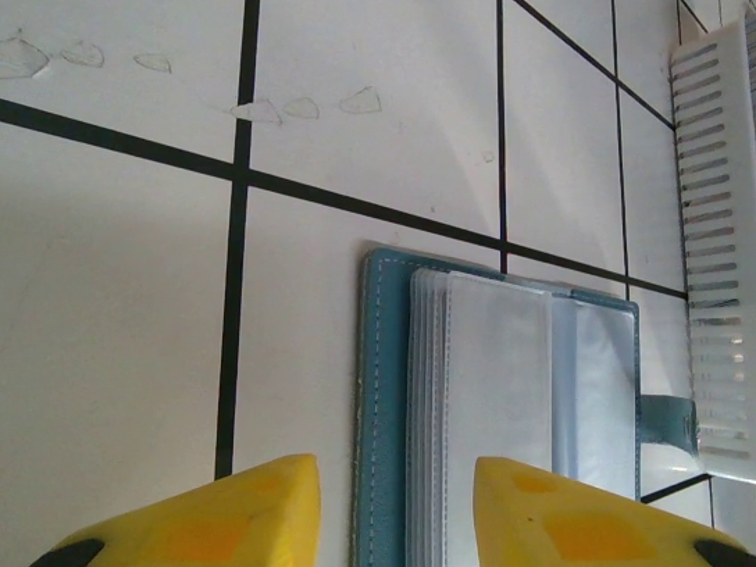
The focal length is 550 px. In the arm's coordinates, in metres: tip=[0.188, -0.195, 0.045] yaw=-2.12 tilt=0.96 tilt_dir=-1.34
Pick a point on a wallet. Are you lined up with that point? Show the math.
Wallet: at (500, 405)
Going straight down, the gripper lands at: (272, 457)
Error right in the image ~ 0.066 m
Error up in the image ~ 0.009 m
Image right, in the arm's axes = (cos(yaw), sin(yaw)) = (cos(-2.12), sin(-2.12)) = (-0.522, -0.853)
Image up, in the arm's axes = (-sin(yaw), cos(yaw)) = (0.853, -0.522)
Move = error right * image right + error up * image up = 0.066 * (-0.522, -0.853) + 0.009 * (0.853, -0.522) = (-0.027, -0.061) m
Goal = tip + move = (0.188, -0.195) + (-0.027, -0.061) = (0.161, -0.256) m
Length of the move = sqrt((-0.027)**2 + (-0.061)**2) = 0.067 m
Lined up (within 0.02 m)? 0.067 >= 0.02, so no
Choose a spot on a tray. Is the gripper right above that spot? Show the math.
Tray: at (723, 266)
Going straight down, the gripper lands at: (272, 457)
Error right in the image ~ 0.258 m
Error up in the image ~ 0.072 m
Image right, in the arm's axes = (cos(yaw), sin(yaw)) = (cos(-2.12), sin(-2.12)) = (-0.522, -0.853)
Image up, in the arm's axes = (-sin(yaw), cos(yaw)) = (0.853, -0.522)
Move = error right * image right + error up * image up = 0.258 * (-0.522, -0.853) + 0.072 * (0.853, -0.522) = (-0.073, -0.258) m
Goal = tip + move = (0.188, -0.195) + (-0.073, -0.258) = (0.115, -0.453) m
Length of the move = sqrt((-0.073)**2 + (-0.258)**2) = 0.268 m
Lined up (within 0.02 m)? 0.268 >= 0.02, so no
